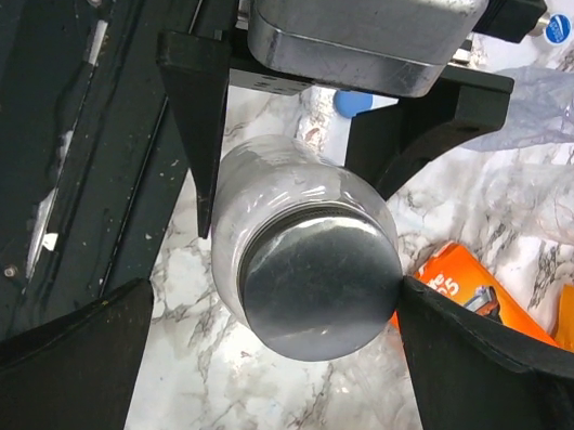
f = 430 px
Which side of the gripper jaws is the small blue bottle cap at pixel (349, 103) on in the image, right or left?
right
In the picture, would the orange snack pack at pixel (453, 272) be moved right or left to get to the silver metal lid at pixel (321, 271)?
left
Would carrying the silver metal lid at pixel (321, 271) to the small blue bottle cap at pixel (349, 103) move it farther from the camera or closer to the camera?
farther
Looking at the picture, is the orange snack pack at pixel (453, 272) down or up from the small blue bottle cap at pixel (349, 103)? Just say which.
down
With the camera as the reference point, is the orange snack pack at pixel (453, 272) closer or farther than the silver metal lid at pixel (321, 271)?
farther
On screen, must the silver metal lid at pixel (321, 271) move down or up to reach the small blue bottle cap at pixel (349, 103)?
up
